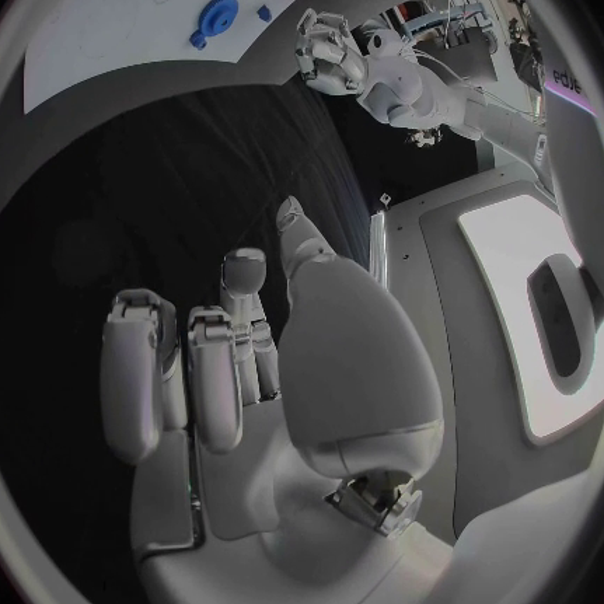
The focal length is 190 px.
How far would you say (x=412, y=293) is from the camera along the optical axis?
1.671 meters

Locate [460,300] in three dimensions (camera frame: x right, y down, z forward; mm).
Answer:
(1363, 11, 1311)

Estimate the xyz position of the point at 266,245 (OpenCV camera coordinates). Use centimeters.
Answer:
(-14.1, -18.2, 74.4)

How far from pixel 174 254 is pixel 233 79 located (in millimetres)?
394

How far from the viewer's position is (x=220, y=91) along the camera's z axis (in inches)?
23.34

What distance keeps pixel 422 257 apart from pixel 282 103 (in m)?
1.824

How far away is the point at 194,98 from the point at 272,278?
0.672 meters

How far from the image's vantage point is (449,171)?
206.7 cm

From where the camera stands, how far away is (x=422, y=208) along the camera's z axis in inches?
90.14

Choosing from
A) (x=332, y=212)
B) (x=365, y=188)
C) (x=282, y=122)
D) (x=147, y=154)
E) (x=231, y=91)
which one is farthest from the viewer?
(x=365, y=188)

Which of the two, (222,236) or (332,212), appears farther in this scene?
(332,212)

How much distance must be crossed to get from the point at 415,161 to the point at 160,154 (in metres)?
3.025

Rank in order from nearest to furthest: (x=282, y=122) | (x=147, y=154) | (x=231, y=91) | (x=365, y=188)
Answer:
1. (x=147, y=154)
2. (x=231, y=91)
3. (x=282, y=122)
4. (x=365, y=188)

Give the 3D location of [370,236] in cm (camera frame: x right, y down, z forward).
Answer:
(98.9, -74.3, 254.8)

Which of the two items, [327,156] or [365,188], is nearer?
[327,156]

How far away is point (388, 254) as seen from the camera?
2.230m

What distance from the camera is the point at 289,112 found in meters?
1.107

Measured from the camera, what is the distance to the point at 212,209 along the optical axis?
1.784 feet

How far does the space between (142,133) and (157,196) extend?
0.597 ft

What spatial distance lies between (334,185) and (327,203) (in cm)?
34.3

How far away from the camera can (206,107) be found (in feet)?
1.742

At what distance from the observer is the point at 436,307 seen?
4.705ft

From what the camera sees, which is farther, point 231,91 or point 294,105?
point 294,105
